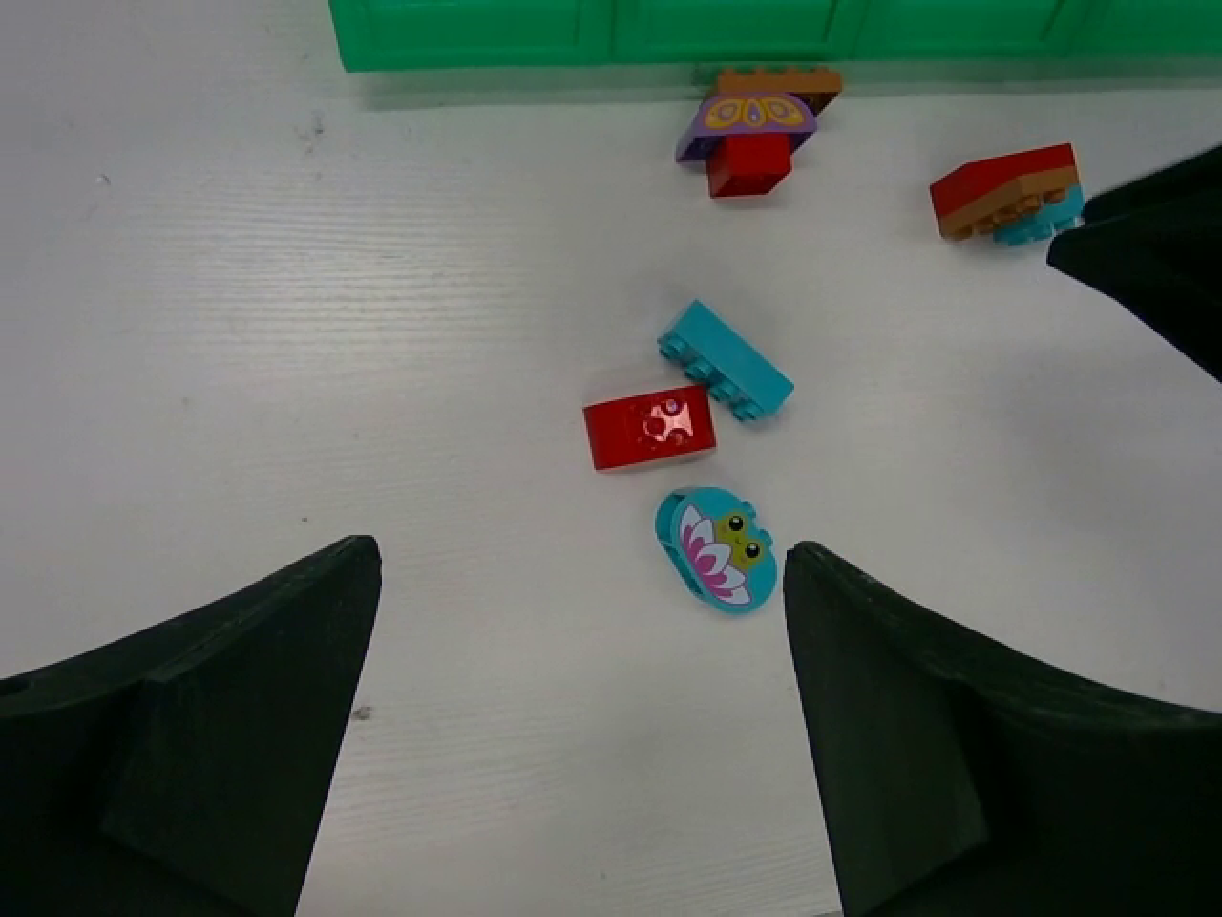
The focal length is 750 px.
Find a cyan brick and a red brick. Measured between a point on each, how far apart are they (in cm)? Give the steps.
Cyan brick: pixel (726, 358), depth ≈ 34.7 cm
Red brick: pixel (650, 426), depth ≈ 35.4 cm
Offset across the image ≈ 4.7 cm
Depth offset = 35.4 - 34.7 = 0.7 cm
Total distance = √(offset across the image² + depth offset²) = √(4.7² + 0.7²) = 4.8 cm
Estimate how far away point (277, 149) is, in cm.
34.3
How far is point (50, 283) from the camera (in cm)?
32.6
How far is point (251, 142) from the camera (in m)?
0.34
